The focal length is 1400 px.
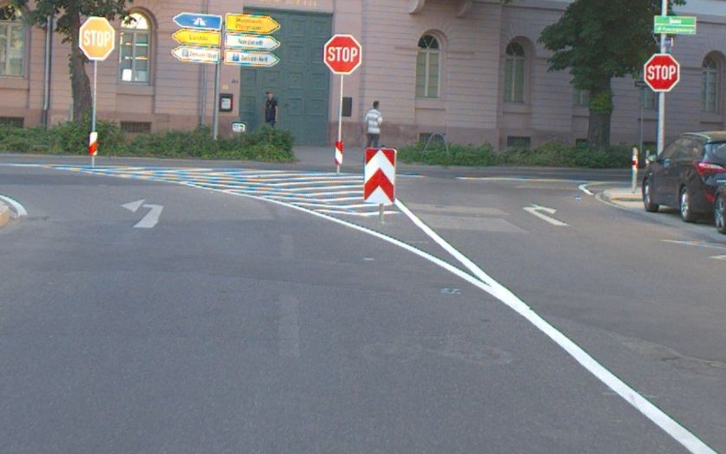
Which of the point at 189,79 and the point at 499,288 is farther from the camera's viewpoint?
the point at 189,79

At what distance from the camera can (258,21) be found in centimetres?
4183

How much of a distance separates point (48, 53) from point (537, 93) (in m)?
18.7

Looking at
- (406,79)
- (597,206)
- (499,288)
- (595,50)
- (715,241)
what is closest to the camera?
(499,288)

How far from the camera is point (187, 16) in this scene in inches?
1608

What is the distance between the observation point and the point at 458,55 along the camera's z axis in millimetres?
50626

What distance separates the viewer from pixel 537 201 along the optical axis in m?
27.6

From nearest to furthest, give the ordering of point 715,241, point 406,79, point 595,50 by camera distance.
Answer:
1. point 715,241
2. point 595,50
3. point 406,79

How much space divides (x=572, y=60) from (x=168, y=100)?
44.1 ft

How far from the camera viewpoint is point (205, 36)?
4120cm

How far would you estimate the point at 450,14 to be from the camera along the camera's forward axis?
165 ft

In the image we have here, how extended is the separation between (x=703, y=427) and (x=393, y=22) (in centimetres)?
4281

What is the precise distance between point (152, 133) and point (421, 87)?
12.5m

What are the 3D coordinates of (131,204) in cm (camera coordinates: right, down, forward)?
(-368, -34, 2225)

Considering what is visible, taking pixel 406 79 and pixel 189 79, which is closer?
pixel 189 79

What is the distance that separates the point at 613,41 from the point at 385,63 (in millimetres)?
8253

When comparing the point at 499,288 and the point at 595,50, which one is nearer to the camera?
the point at 499,288

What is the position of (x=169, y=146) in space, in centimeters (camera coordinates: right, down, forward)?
(-564, -223, 4064)

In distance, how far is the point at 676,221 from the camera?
79.4ft

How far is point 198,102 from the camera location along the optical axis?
46.5 m

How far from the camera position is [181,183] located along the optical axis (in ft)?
91.3

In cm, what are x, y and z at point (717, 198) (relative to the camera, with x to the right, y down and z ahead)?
(588, -45, 2332)

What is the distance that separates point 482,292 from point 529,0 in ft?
134
